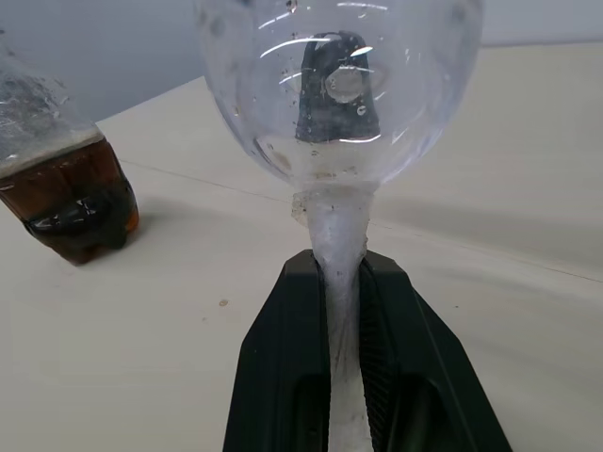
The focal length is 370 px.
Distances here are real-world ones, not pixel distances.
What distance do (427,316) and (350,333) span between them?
0.020m

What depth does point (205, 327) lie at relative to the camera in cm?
18.0

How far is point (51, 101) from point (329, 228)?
0.217 m

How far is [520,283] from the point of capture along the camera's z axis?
0.163 m

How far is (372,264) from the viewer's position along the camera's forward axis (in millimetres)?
81

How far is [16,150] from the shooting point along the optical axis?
208 millimetres

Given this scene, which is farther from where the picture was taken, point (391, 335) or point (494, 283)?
point (494, 283)

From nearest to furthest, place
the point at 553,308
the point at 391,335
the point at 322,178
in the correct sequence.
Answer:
the point at 391,335
the point at 322,178
the point at 553,308

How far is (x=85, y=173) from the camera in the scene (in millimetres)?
228

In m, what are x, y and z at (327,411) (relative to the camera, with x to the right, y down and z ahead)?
(0.006, 0.031, 0.061)

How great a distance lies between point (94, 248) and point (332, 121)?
0.216 meters

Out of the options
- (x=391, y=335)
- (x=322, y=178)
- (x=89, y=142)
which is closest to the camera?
(x=391, y=335)

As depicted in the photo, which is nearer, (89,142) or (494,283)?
(494,283)

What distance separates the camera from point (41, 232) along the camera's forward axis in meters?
0.227

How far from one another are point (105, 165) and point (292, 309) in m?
0.214

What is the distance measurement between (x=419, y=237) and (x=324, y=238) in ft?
0.434

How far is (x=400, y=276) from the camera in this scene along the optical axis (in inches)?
3.00

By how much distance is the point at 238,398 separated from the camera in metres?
0.057

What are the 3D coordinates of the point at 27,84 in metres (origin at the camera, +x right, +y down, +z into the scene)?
(-0.154, -0.082, 0.214)

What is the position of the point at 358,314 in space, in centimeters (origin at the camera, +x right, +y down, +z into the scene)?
(1.4, 2.0, 8.1)

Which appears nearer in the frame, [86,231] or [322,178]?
[322,178]

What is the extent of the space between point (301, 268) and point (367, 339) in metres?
0.020

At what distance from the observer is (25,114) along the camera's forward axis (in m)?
0.209
